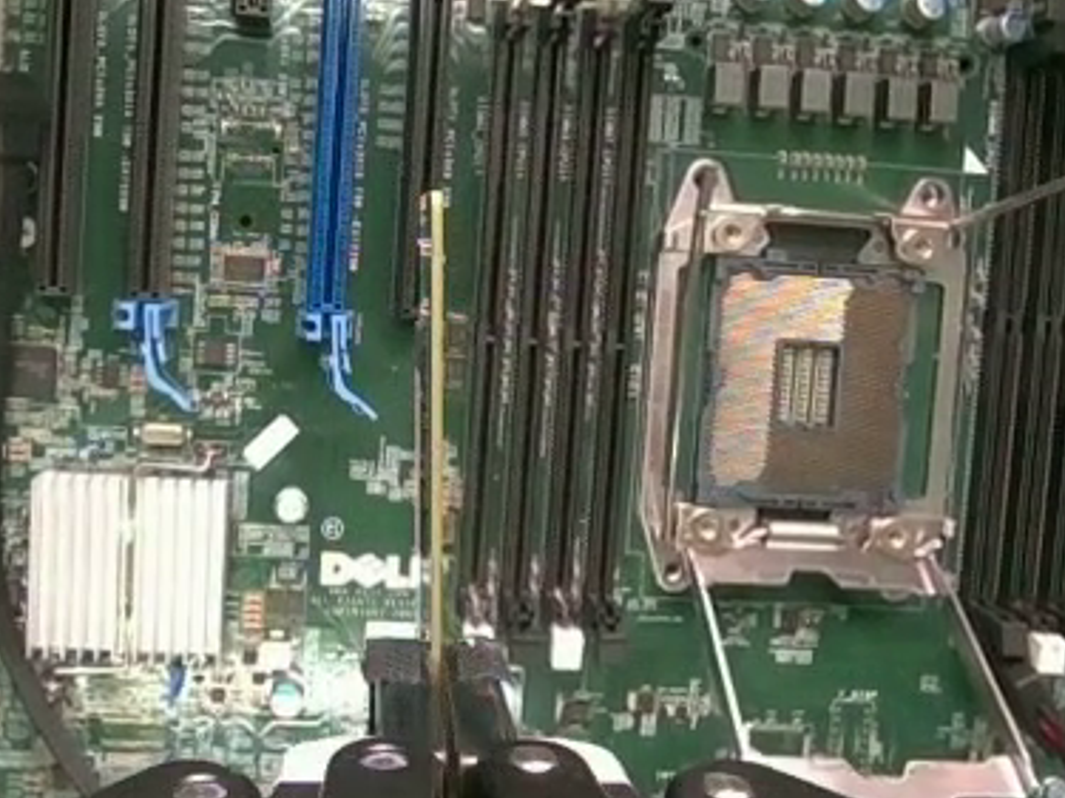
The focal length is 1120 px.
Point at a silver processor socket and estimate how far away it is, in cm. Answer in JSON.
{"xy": [807, 384], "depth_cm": 26.8}
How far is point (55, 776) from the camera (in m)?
0.264
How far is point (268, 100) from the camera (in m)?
0.258
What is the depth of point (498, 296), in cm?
26.1
